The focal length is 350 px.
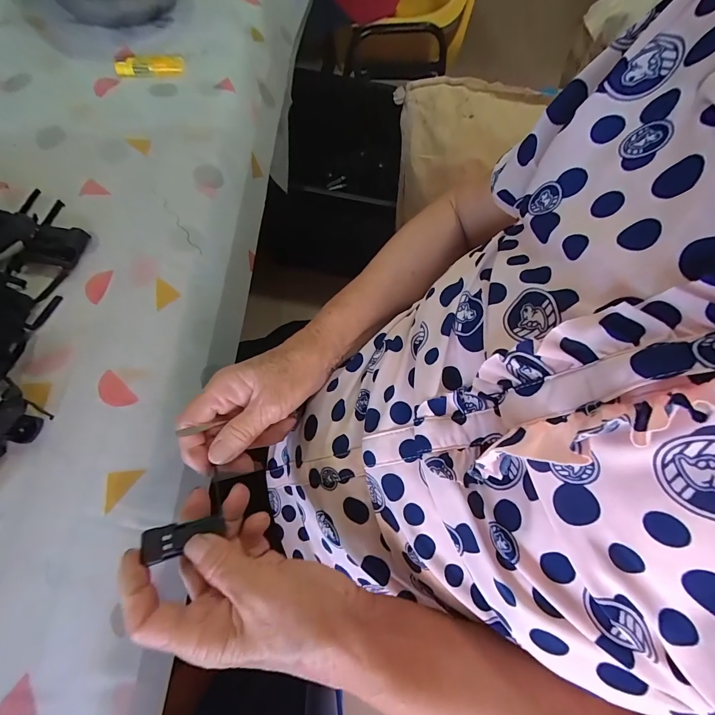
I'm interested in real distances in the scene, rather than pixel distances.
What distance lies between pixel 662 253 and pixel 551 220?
0.213 ft

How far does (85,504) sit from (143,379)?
103mm

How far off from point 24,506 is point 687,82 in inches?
18.66

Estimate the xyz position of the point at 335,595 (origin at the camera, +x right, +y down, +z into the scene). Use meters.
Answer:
(-0.013, 0.144, 0.212)

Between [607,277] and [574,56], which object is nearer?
[607,277]

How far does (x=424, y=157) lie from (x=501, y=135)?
119mm

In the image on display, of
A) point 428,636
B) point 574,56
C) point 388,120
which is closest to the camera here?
point 428,636

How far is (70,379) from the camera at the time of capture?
0.300 meters

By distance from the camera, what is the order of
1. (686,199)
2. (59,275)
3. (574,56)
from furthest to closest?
(574,56)
(59,275)
(686,199)

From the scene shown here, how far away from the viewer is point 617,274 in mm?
159

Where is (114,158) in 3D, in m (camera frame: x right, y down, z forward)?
(-0.262, -0.215, 0.379)

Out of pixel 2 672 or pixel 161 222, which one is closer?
pixel 2 672

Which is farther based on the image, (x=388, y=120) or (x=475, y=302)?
(x=388, y=120)

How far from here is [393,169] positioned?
0.982 meters

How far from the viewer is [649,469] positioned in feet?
0.458

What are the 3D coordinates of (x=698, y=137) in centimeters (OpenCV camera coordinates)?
(14.6, -9.4, 15.1)

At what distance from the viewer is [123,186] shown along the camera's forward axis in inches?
14.58

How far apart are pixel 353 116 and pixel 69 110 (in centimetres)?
74.4

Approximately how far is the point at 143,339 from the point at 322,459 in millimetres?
201

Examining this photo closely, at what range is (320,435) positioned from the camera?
0.940 feet

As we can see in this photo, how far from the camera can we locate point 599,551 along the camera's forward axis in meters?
0.157

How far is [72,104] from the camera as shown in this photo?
0.401 m

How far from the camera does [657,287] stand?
0.475 ft
